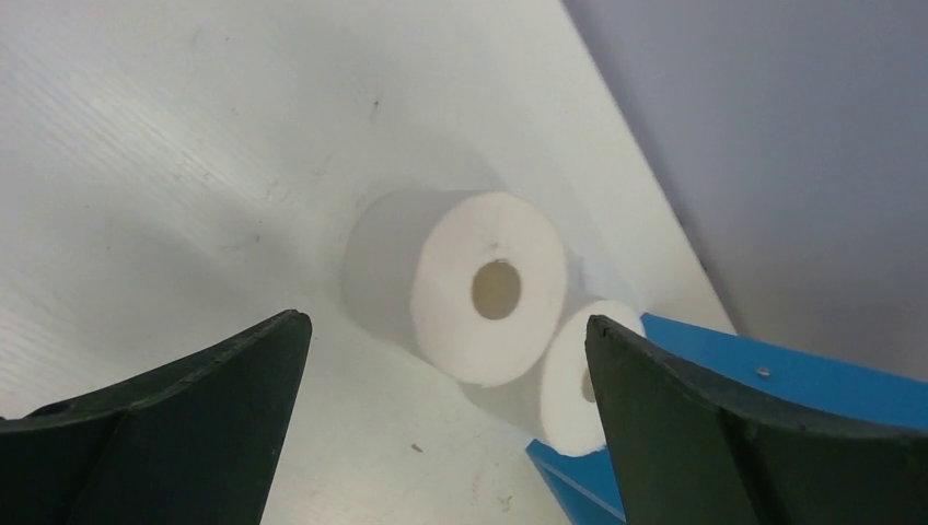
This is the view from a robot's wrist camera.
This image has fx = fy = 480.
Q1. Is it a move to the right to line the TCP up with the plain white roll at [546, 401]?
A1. Yes

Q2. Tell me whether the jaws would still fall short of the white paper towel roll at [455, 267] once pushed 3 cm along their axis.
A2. Yes

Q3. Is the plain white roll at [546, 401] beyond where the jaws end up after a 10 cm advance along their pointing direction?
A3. No

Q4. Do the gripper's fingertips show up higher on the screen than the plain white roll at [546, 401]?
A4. Yes

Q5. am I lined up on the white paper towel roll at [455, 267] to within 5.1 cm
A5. No

